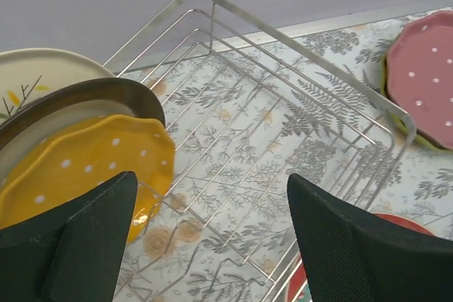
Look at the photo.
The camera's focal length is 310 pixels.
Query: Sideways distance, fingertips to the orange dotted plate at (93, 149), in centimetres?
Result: That's 10.3cm to the left.
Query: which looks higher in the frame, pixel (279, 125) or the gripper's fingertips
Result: In the frame, pixel (279, 125) appears higher than the gripper's fingertips.
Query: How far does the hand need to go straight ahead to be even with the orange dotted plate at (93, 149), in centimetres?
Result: 8.7cm along the approach axis.
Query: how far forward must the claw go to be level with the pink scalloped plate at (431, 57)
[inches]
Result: Looks like 10.8in.
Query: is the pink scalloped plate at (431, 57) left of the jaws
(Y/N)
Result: N.
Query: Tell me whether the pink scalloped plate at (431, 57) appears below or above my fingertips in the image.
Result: The pink scalloped plate at (431, 57) appears above the fingertips in the image.
